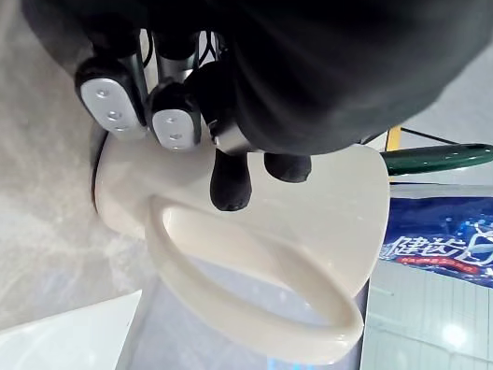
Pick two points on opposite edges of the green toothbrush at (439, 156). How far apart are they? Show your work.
Real span ~ 1.7 cm
Opposite edges: (439, 146), (441, 170)
Apparent span = sqrt((441 - 439)**2 + (170 - 146)**2) = 24 px
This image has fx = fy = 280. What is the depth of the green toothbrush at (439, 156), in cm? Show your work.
Distance = focal length * real span / apparent span = 280 * 1.7 / 24 = 19.8 cm
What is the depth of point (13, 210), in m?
0.129
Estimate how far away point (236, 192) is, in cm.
11.3
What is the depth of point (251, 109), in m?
0.074
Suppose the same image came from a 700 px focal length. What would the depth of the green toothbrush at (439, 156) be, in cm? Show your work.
Distance = focal length * real span / apparent span = 700 * 1.7 / 24 = 49.6 cm
